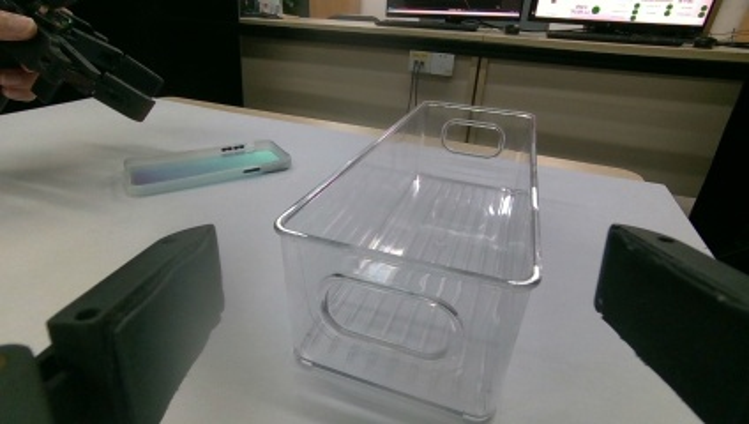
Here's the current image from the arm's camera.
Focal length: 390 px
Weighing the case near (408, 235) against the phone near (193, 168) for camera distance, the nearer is the case.
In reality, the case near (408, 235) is 10.1 cm wide.
